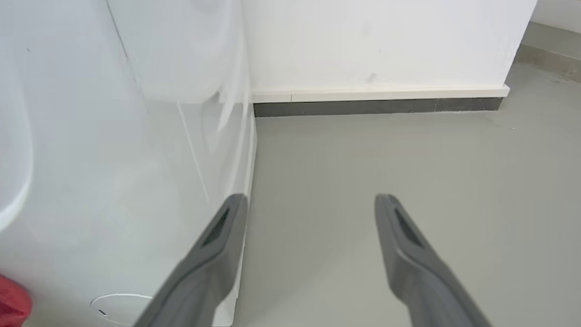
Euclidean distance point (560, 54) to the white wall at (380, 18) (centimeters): 75.2
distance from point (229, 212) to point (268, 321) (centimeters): 45.6
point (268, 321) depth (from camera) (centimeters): 49.2
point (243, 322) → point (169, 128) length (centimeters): 36.0
